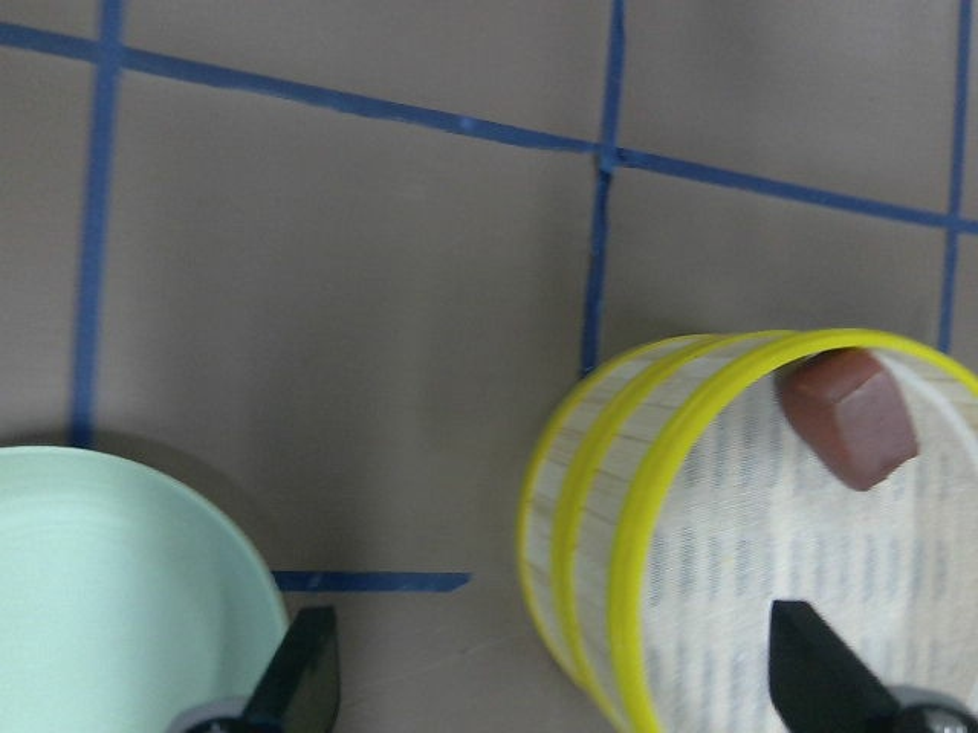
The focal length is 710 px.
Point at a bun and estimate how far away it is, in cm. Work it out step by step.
Position in the image: (848, 417)
Edge pixels: (809, 445), (893, 381)
Apparent size = √((893 − 809)² + (445 − 381)²) = 106 px
Actual size ≈ 4.7 cm
Depth = focal length × actual size / apparent size = 710 × 4.7 / 106 = 31.5 cm
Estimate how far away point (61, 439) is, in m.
0.320
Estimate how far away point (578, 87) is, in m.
0.375
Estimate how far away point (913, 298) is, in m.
0.443
